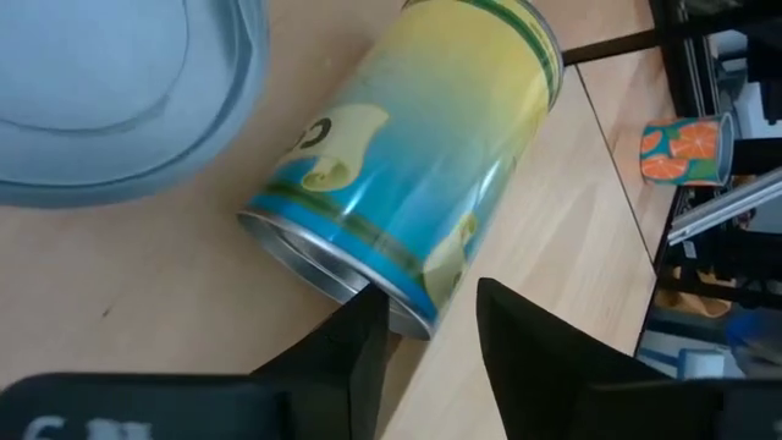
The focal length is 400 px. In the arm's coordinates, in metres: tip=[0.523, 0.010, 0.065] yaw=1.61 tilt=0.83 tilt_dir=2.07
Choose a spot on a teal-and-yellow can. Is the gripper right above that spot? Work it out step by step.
Teal-and-yellow can: at (370, 209)
Going straight down, the gripper lands at: (431, 293)
Error right in the image ≈ -0.023 m
Error up in the image ≈ 0.023 m
Image right, in the arm's axes = (cos(yaw), sin(yaw)) = (cos(1.61), sin(1.61)) = (-0.039, 0.999)
Image up, in the arm's axes = (-sin(yaw), cos(yaw)) = (-0.999, -0.039)
Move = error right · image right + error up · image up = -0.023 · (-0.039, 0.999) + 0.023 · (-0.999, -0.039) = (-0.022, -0.024) m
Goal = tip + move = (0.523, 0.010) + (-0.022, -0.024) = (0.501, -0.014) m
Distance to move = √((-0.022)² + (-0.024)²) = 0.033 m
Lined up (within 0.02 m)? 0.033 ≥ 0.02, so no
